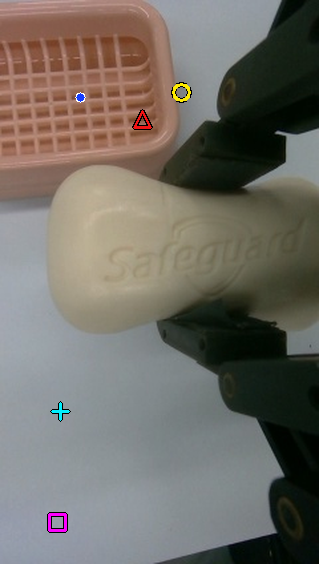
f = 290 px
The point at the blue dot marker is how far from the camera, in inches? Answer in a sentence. In camera coordinates, the point at the blue dot marker has a depth of 6.5 in.
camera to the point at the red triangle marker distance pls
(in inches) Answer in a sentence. Looking through the camera, the point at the red triangle marker is about 6.7 in away.
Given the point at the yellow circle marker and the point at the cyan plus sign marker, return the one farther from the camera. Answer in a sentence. Comparing the point at the yellow circle marker with the point at the cyan plus sign marker, the object at greater depth is the point at the yellow circle marker.
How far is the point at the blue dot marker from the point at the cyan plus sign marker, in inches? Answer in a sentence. The estimated distance from the point at the cyan plus sign marker to the point at the blue dot marker is 7.0 in.
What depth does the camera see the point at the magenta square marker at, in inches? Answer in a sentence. Relative to the camera, the point at the magenta square marker sits at a depth of 6.1 in.
